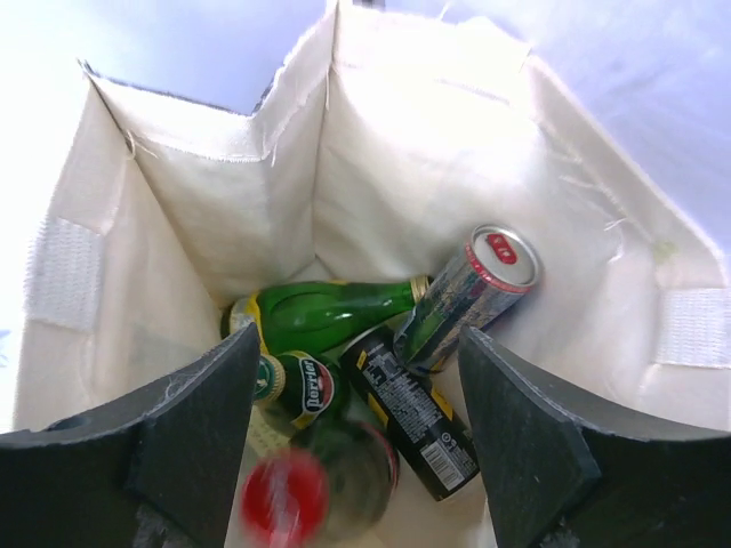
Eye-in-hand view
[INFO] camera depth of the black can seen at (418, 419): 36 cm
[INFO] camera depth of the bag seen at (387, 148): 27 cm
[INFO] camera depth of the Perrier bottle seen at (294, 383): 30 cm
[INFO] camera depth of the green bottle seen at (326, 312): 40 cm
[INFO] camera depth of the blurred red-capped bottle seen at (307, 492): 15 cm
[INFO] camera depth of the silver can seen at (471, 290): 28 cm
